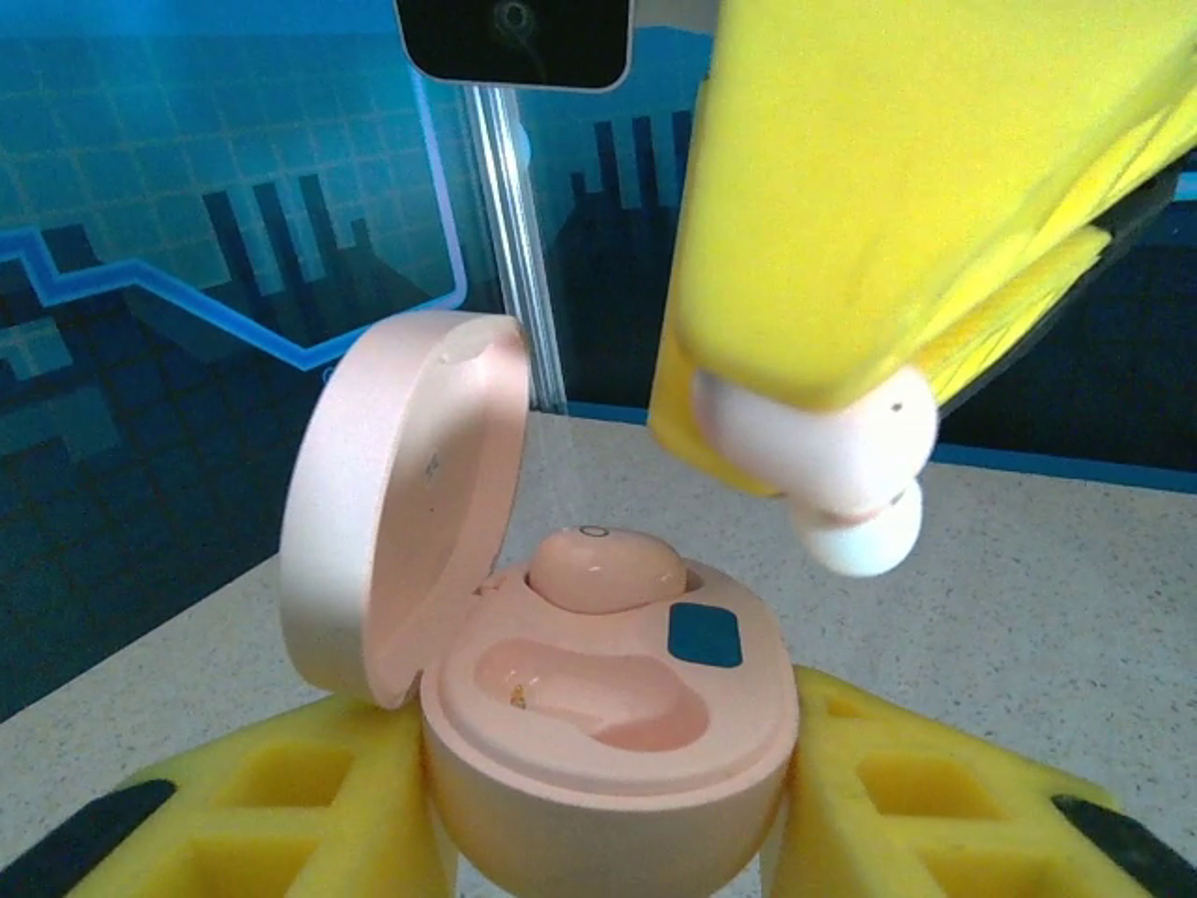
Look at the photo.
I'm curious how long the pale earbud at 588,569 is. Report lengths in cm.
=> 2.0
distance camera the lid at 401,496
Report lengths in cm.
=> 7.4
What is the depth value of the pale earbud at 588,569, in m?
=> 0.091
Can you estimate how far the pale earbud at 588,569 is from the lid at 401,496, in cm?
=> 2.7
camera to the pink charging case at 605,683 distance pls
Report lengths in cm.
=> 7.5
